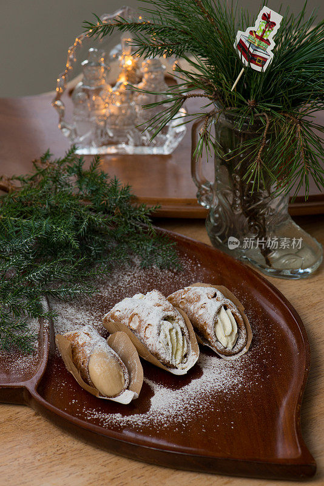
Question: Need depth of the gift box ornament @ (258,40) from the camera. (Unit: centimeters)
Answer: 63.4 cm.

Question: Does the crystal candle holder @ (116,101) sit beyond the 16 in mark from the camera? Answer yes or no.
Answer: Yes.

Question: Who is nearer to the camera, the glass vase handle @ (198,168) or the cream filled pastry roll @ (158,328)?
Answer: The cream filled pastry roll.

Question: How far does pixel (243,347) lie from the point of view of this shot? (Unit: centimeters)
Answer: 62.7 cm.

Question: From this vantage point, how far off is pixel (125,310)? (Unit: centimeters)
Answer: 63.4 cm.

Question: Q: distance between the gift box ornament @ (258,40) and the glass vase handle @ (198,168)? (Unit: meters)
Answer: 0.173 m.

